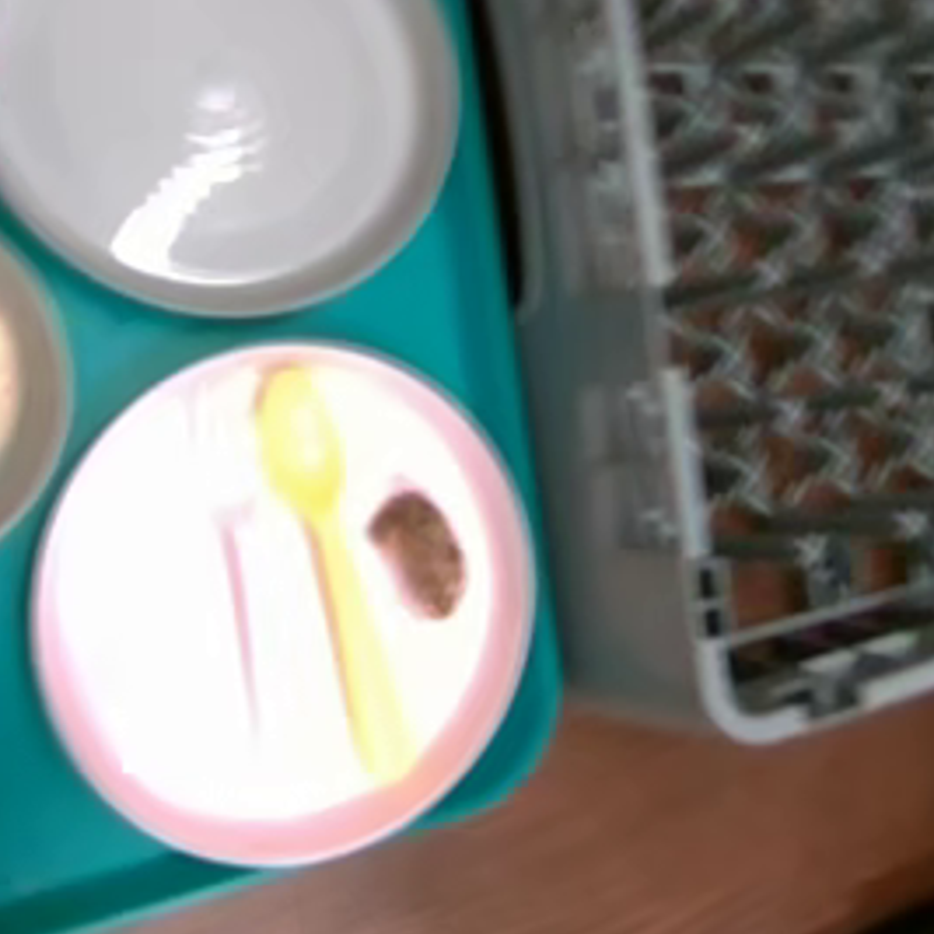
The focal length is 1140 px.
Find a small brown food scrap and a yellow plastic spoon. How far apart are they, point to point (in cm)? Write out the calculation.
Small brown food scrap: pixel (414, 536), depth ≈ 44.4 cm
Yellow plastic spoon: pixel (299, 435), depth ≈ 42.8 cm
Difference in the image plane ≈ 5.8 cm
Depth difference = 44.4 − 42.8 = 1.6 cm
Distance = √(difference in the image plane² + depth difference²) = √(5.8² + 1.6²) = 6.0 cm
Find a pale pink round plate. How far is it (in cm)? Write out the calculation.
Position in the image: (183, 634)
Edges: (97, 790), (466, 422)
Apparent span = √((466 − 97)² + (790 − 422)²) = 521 px
True span ≈ 18.8 cm
Distance = focal length × true span / apparent span = 1140 × 18.8 / 521 = 41.1 cm
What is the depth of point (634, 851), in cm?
49.1
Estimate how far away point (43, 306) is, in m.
0.37
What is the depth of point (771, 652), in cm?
50.1
